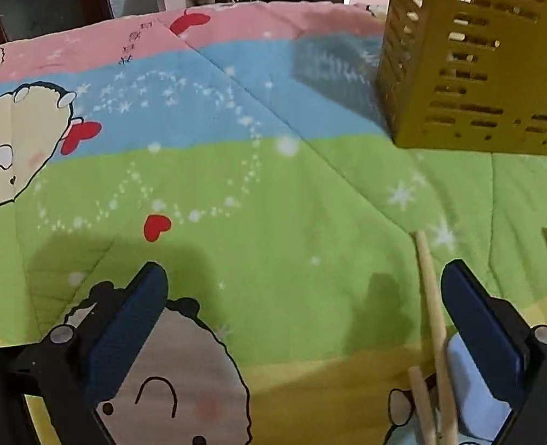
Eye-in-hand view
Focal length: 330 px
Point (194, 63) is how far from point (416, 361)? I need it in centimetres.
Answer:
24.2 centimeters.
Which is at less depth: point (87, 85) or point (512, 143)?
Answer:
Point (512, 143).
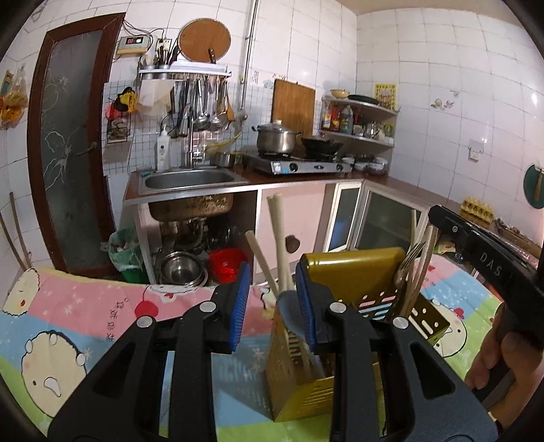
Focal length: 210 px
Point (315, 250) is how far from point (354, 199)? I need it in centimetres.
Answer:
48.9 centimeters.
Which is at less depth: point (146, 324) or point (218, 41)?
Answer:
Point (146, 324).
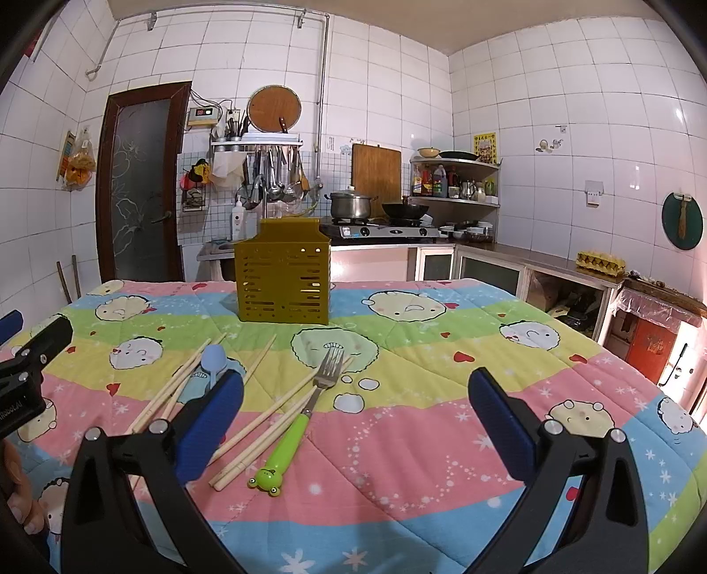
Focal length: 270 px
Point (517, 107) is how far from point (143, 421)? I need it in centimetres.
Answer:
258.2 centimeters.
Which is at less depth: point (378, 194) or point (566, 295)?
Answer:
Point (566, 295).
